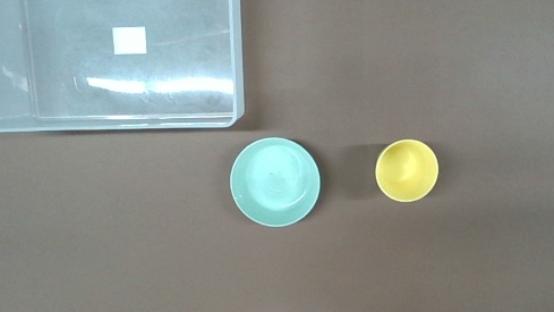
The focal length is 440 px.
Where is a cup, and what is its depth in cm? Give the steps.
Location: (407, 170)
Edge pixels: (375, 171), (439, 171)
Size in the image = 439 - 375 = 64 px
True size ≈ 8.3 cm
Distance from the camera = focal length × true size / size in the image = 440 × 8.3 / 64 = 57.1 cm
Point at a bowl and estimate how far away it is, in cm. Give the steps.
Location: (275, 180)
Edge pixels: (230, 182), (321, 182)
Size in the image = 321 - 230 = 91 px
True size ≈ 12.4 cm
Distance from the camera = focal length × true size / size in the image = 440 × 12.4 / 91 = 60.0 cm
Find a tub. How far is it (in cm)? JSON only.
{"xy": [236, 25], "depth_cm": 53.0}
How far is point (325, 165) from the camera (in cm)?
62.1
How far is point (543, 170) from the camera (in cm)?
61.7
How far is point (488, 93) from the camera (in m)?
0.602
